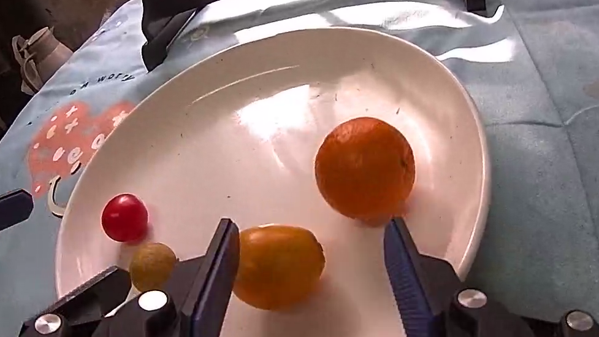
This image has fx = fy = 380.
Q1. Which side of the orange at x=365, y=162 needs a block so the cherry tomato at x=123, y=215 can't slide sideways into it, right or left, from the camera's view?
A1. Left.

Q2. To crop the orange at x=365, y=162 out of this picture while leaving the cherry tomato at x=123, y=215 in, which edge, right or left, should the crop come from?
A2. Right.

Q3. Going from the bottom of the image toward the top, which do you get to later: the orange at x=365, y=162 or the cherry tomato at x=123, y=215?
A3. The orange.

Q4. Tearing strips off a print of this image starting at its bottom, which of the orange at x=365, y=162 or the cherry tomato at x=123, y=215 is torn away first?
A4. The cherry tomato.

